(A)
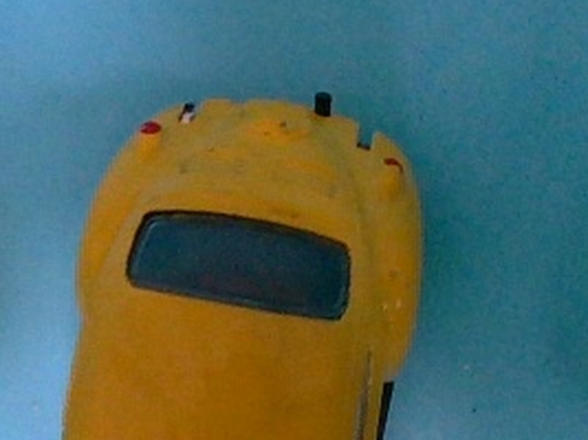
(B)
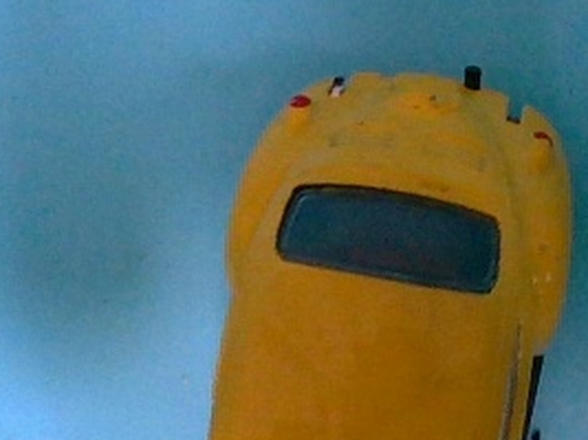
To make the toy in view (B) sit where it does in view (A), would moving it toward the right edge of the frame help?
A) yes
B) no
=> B
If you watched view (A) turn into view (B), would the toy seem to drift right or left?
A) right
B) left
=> A
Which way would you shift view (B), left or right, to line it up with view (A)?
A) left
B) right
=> A
